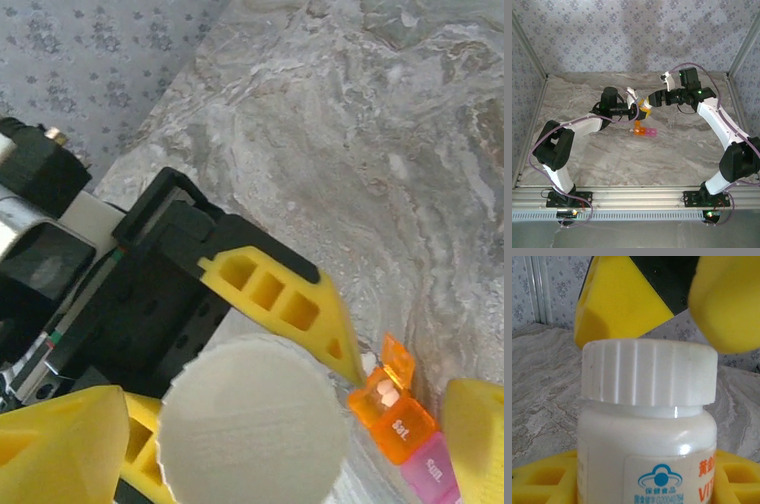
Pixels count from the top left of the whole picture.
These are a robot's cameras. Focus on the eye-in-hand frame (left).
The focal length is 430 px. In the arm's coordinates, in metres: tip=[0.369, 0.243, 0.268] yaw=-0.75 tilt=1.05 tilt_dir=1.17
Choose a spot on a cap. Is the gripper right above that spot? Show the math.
Cap: pixel (253, 421)
Where the gripper would land: (284, 402)
Error right in the image ~ -0.005 m
Error up in the image ~ -0.003 m
Image right, in the arm's axes = (cos(yaw), sin(yaw)) = (cos(-0.75), sin(-0.75)) = (0.732, -0.682)
Image up, in the arm's axes = (-sin(yaw), cos(yaw)) = (0.682, 0.732)
Move = error right * image right + error up * image up = -0.005 * (0.732, -0.682) + (-0.003) * (0.682, 0.732) = (-0.006, 0.001) m
New position = tip + move = (0.369, 0.243) + (-0.006, 0.001) = (0.363, 0.244) m
Distance to move = sqrt((-0.006)**2 + 0.001**2) = 0.006 m
Lined up (within 0.02 m)? 0.006 < 0.02, so yes
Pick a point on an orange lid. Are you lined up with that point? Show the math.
Orange lid: pixel (400, 360)
Where the gripper would land: (284, 402)
Error right in the image ~ -0.031 m (measured in the arm's xy plane; from this camera angle, the point appears right of the landing spot)
Error up in the image ~ 0.055 m
Image right, in the arm's axes = (cos(yaw), sin(yaw)) = (cos(-0.75), sin(-0.75)) = (0.732, -0.682)
Image up, in the arm's axes = (-sin(yaw), cos(yaw)) = (0.682, 0.732)
Move = error right * image right + error up * image up = -0.031 * (0.732, -0.682) + 0.055 * (0.682, 0.732) = (0.015, 0.061) m
New position = tip + move = (0.369, 0.243) + (0.015, 0.061) = (0.384, 0.304) m
Distance to move = sqrt(0.015**2 + 0.061**2) = 0.063 m
Lined up (within 0.02 m)? 0.063 >= 0.02, so no
